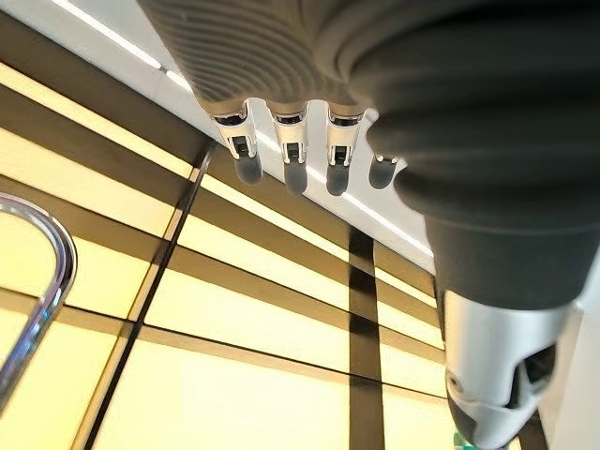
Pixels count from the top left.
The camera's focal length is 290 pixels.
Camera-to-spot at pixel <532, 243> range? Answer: 0.064 meters
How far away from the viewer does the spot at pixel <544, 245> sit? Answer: 0.064 meters
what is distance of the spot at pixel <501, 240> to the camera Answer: 0.066 meters
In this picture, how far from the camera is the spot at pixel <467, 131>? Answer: 0.056 meters
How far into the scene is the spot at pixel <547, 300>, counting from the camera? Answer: 0.070 meters
